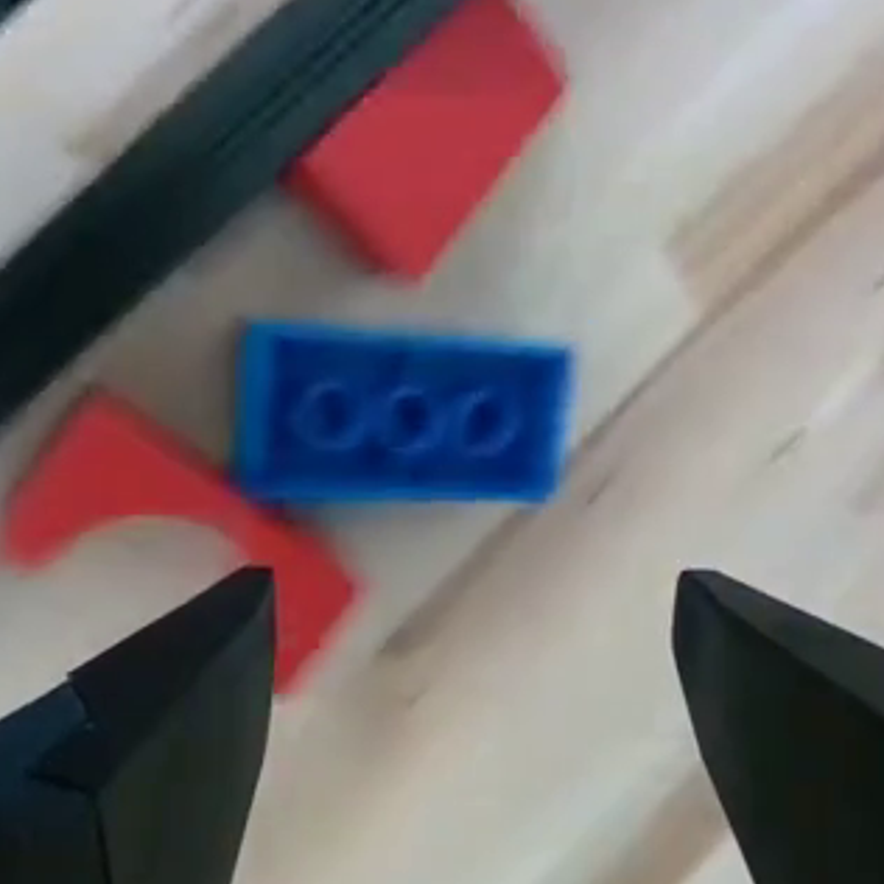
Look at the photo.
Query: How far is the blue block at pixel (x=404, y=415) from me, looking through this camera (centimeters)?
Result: It's roughly 17.6 centimeters from the lens.
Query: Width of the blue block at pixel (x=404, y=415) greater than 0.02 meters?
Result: yes
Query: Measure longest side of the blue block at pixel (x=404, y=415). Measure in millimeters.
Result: 68 millimeters or so.
